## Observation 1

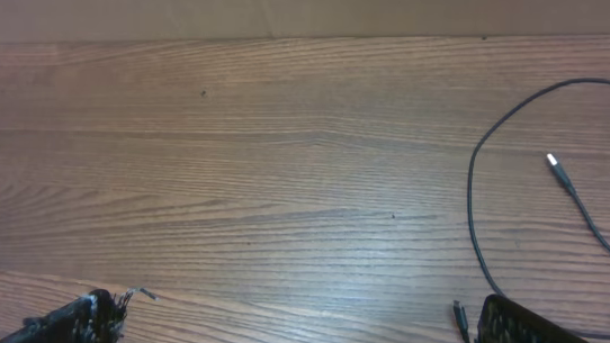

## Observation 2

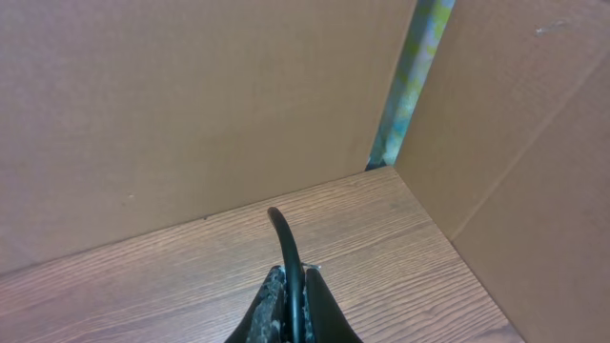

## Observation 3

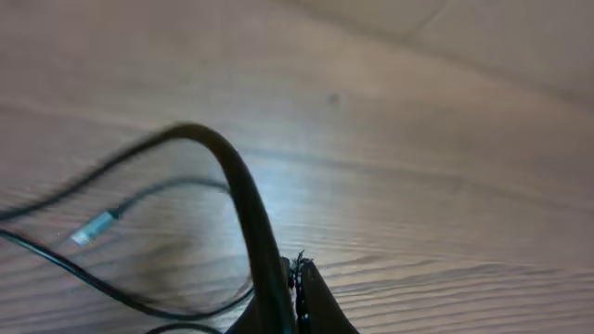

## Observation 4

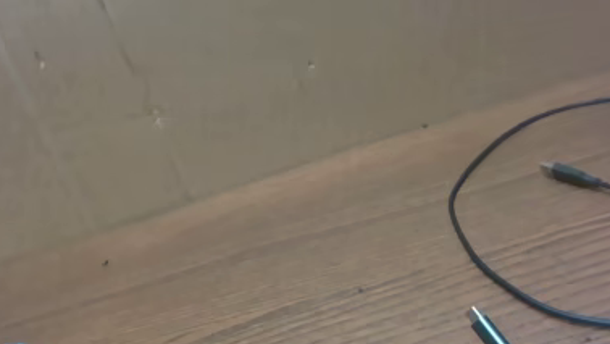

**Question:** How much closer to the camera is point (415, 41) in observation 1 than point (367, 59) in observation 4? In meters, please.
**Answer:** 0.083 m

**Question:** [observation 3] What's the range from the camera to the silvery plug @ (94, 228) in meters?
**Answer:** About 0.249 m

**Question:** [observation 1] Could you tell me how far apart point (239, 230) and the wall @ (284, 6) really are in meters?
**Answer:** About 0.306 m

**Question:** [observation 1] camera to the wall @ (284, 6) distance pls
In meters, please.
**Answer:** About 0.496 m

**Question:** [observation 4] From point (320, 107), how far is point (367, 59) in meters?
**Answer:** About 0.075 m

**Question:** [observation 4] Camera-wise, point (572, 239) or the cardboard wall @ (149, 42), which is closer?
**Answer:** Point (572, 239)

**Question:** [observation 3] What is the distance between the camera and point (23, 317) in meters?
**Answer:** About 0.224 m

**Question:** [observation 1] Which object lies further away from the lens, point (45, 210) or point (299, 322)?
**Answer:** Point (45, 210)

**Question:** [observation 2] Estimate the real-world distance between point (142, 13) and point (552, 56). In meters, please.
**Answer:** About 0.473 m

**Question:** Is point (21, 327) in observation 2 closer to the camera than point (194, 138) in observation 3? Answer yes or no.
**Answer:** No

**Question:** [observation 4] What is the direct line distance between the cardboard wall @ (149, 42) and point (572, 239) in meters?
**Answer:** About 0.456 m

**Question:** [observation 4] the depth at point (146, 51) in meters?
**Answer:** About 0.583 m

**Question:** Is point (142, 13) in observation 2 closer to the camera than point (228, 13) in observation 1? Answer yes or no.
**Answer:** Yes

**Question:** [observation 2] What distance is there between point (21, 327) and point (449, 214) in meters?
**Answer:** About 0.753 m

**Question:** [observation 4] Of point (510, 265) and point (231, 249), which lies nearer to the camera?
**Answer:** Point (510, 265)

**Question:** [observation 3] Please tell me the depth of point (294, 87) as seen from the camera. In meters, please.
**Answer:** About 0.335 m

